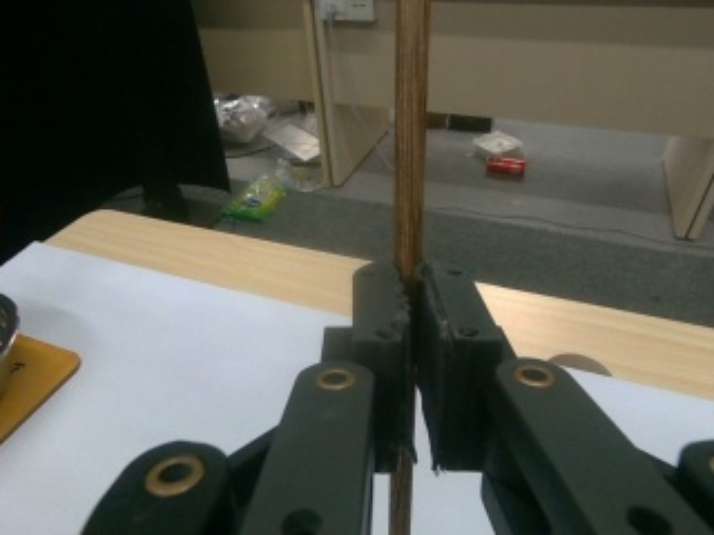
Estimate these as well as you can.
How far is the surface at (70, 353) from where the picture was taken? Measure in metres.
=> 0.370 metres.
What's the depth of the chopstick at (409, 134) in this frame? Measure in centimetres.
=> 8.4 centimetres.
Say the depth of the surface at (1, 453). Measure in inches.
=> 12.2 inches.
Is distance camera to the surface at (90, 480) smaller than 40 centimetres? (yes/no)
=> Yes.
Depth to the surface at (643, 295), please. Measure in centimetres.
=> 131.5 centimetres.
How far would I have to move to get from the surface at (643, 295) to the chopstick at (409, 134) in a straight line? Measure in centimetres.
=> 146.1 centimetres.
